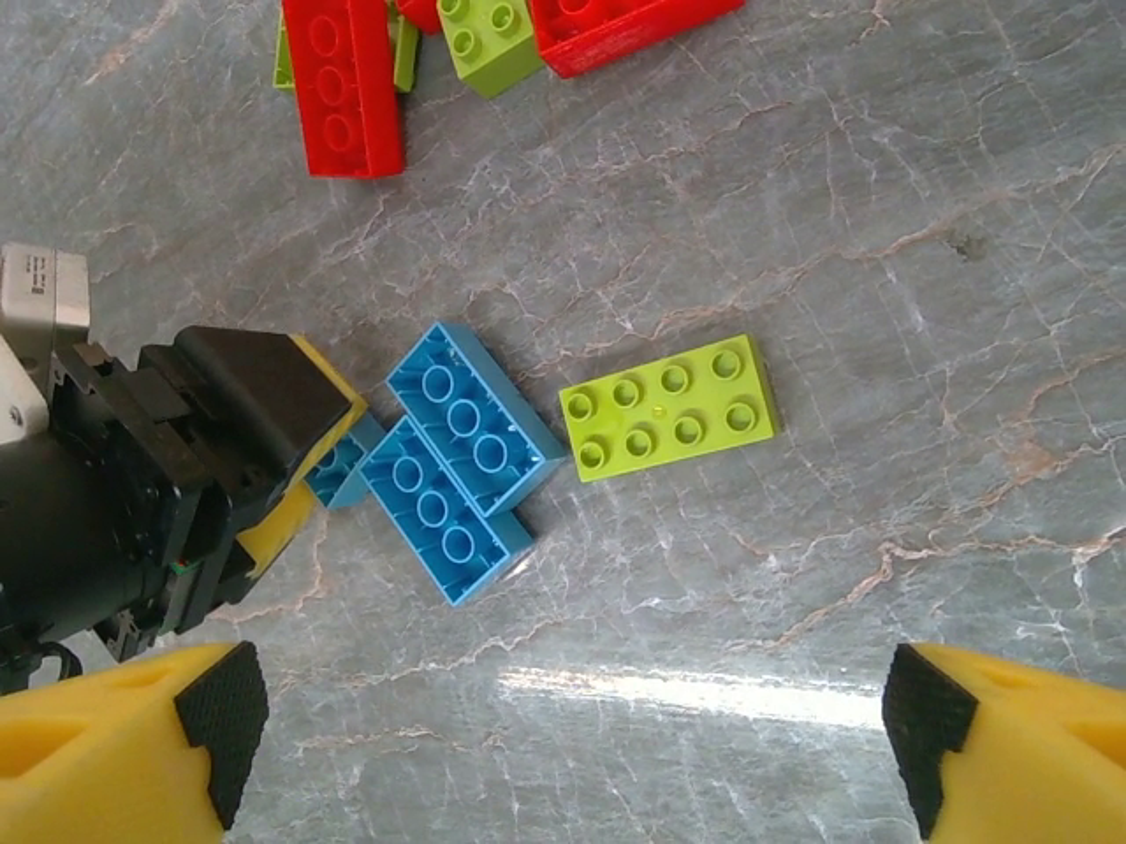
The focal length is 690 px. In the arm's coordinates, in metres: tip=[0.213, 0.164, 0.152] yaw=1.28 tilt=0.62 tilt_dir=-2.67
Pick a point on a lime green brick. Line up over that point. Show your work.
Lime green brick: pixel (697, 403)
Spot straight below the gripper: (766, 517)
Offset right in the picture ≈ -0.016 m
Offset up in the picture ≈ 0.037 m
Picture right, in the arm's axes = (cos(yaw), sin(yaw)) = (cos(1.28), sin(1.28)) = (0.287, 0.958)
Picture up, in the arm's axes = (-sin(yaw), cos(yaw)) = (-0.958, 0.287)
Move = offset right × picture right + offset up × picture up = -0.016 × (0.287, 0.958) + 0.037 × (-0.958, 0.287) = (-0.040, -0.005) m
Goal = tip + move = (0.213, 0.164) + (-0.040, -0.005) = (0.173, 0.159) m
Length of the move = √((-0.040)² + (-0.005)²) = 0.040 m
Already lined up (within 0.02 m)? 0.040 ≥ 0.02, so no
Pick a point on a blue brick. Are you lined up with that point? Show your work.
Blue brick: pixel (498, 449)
Spot straight below the gripper: (766, 517)
Offset right in the picture ≈ -0.089 m
Offset up in the picture ≈ 0.020 m
Picture right, in the arm's axes = (cos(yaw), sin(yaw)) = (cos(1.28), sin(1.28)) = (0.287, 0.958)
Picture up, in the arm's axes = (-sin(yaw), cos(yaw)) = (-0.958, 0.287)
Move = offset right × picture right + offset up × picture up = -0.089 × (0.287, 0.958) + 0.020 × (-0.958, 0.287) = (-0.045, -0.080) m
Goal = tip + move = (0.213, 0.164) + (-0.045, -0.080) = (0.168, 0.084) m
Length of the move = √((-0.045)² + (-0.080)²) = 0.092 m
Lined up (within 0.02 m)? 0.092 ≥ 0.02, so no
